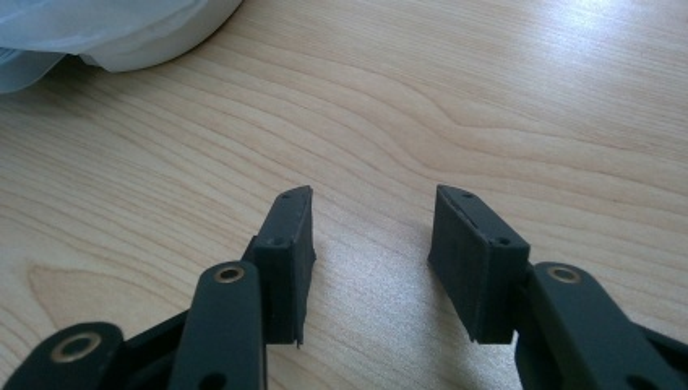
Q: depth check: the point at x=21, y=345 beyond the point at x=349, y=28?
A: No.
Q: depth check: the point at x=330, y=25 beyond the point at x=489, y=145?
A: Yes.
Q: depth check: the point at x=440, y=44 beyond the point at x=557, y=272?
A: Yes.
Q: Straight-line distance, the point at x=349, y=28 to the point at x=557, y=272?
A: 6.0 inches.
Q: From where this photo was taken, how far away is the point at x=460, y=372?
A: 3.7 inches.
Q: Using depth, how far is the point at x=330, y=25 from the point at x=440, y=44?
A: 2.2 inches.
